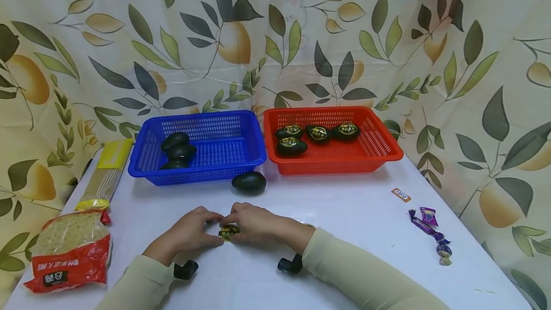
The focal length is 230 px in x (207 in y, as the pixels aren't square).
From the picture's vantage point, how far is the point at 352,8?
0.570 meters

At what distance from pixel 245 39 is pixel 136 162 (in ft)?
1.461

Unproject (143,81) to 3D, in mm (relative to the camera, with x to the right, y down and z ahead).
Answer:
(-361, -224, 615)

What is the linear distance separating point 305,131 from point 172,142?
0.426 meters

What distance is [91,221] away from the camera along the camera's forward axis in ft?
1.596

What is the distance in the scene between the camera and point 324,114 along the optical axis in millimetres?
804

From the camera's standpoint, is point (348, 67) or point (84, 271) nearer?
point (84, 271)

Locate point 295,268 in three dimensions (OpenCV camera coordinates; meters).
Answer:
(0.038, 0.242, 0.455)

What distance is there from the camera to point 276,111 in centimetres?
76.4

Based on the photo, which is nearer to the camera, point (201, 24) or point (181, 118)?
point (201, 24)

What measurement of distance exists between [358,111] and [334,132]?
4.30 inches

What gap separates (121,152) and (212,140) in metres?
0.284

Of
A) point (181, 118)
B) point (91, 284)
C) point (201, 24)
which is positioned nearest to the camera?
point (91, 284)

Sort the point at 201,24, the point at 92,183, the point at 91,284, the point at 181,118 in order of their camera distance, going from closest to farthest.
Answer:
the point at 91,284 < the point at 201,24 < the point at 92,183 < the point at 181,118

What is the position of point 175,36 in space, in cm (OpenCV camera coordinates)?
(-24.0, -31.5, 54.2)

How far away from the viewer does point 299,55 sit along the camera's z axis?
644 millimetres

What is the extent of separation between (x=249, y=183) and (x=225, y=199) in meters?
0.085

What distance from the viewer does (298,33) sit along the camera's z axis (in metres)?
0.600

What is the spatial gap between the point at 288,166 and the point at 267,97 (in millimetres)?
258

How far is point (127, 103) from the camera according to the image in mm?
653

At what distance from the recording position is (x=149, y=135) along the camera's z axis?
0.684 metres

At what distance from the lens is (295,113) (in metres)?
0.786

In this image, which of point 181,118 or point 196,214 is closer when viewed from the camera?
point 196,214
